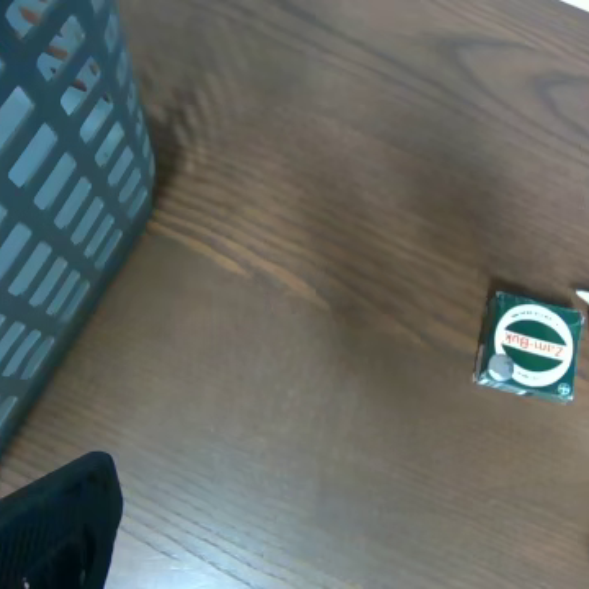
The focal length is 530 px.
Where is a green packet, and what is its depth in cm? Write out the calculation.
Position in the image: (529, 334)
Opposite edges: (482, 337), (576, 356)
Apparent span = sqrt((576 - 482)^2 + (356 - 337)^2) = 96 px
Physical span ≈ 6.5 cm
Depth = focal length * physical span / apparent span = 530 * 6.5 / 96 = 35.9 cm
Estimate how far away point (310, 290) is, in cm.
37.9
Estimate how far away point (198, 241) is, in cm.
38.0
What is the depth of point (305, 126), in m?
0.417
